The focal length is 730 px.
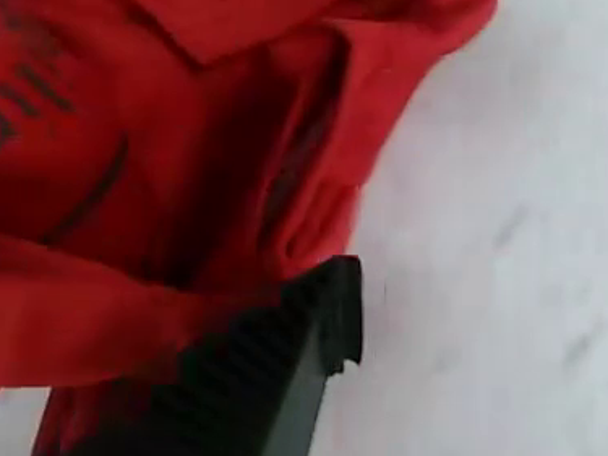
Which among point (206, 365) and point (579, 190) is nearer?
point (206, 365)

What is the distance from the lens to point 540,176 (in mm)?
210

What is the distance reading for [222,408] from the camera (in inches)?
3.88

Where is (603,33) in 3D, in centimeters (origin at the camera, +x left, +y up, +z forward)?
(-8.9, 5.8, 20.7)

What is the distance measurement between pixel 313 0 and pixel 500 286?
100mm

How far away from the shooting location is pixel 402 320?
0.22 m

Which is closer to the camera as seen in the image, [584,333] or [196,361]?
[196,361]

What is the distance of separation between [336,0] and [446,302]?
95 millimetres

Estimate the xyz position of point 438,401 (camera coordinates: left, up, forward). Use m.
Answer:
(-0.039, -0.051, 0.214)

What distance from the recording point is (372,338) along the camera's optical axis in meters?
0.22

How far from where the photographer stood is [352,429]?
0.722 feet

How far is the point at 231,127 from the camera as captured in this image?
8.28 inches

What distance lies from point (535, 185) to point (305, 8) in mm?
86

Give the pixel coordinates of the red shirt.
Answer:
(159, 161)

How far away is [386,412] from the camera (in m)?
0.22

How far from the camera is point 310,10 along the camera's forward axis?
212 mm
